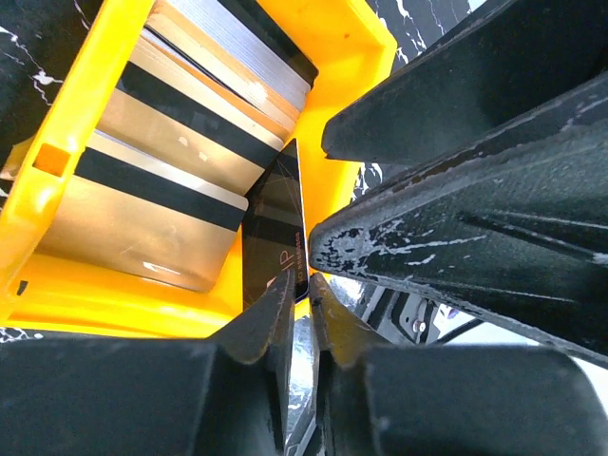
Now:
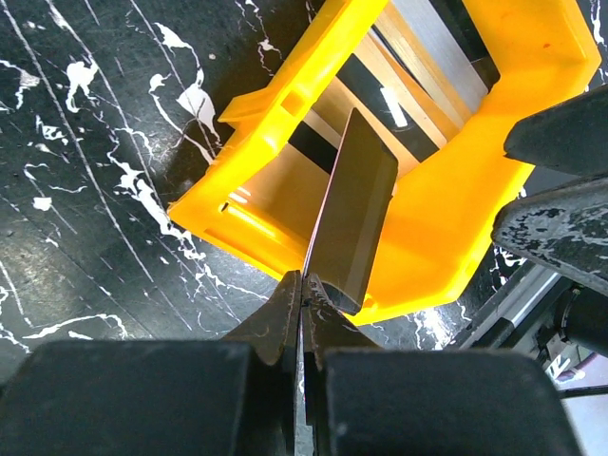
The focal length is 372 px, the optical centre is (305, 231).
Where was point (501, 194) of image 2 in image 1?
[340, 189]
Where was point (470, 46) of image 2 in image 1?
[280, 45]
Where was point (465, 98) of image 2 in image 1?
[288, 97]
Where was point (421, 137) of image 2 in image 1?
[256, 144]
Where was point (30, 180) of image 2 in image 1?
out of view
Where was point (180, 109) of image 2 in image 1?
out of view
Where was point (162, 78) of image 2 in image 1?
out of view
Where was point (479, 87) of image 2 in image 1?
[300, 85]
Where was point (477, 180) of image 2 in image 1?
[317, 179]
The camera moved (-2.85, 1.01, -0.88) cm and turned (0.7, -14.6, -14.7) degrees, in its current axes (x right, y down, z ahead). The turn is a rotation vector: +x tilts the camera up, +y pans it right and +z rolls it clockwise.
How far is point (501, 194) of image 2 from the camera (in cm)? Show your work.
In image 1: (340, 189)
Lens distortion: small
Corrected for the turn = (340, 189) rotated by (-0.7, 14.6, 14.7) degrees = (449, 215)
Parallax in x = 449 - 501 = -52 px
Pixels from centre = 449 - 305 = 144 px
Depth = (focal length * move right - pixels from centre * move ahead) / parallax = (372 * (-2.85) - 144 * (-0.88)) / (-52) = (-1060.2 - (-126.72)) / (-52) = -933.48 / (-52) = 18.0 cm
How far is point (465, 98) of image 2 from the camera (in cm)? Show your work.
In image 1: (288, 97)
Lens distortion: small
Corrected for the turn = (288, 97) rotated by (-0.7, 14.6, 14.7) degrees = (418, 110)
Parallax in x = 418 - 465 = -47 px
Pixels from centre = 418 - 305 = 113 px
Depth = (focal length * move right - pixels from centre * move ahead) / parallax = (372 * (-2.85) - 113 * (-0.88)) / (-47) = (-1060.2 - (-99.44)) / (-47) = -960.76 / (-47) = 20.4 cm
